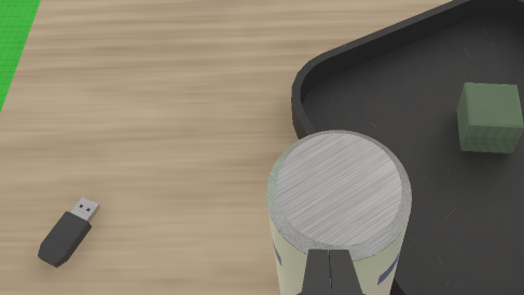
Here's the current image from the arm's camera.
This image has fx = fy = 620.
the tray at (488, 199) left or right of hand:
Right.
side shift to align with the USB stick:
Left by 13.8 cm.
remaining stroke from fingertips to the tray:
17.7 cm.
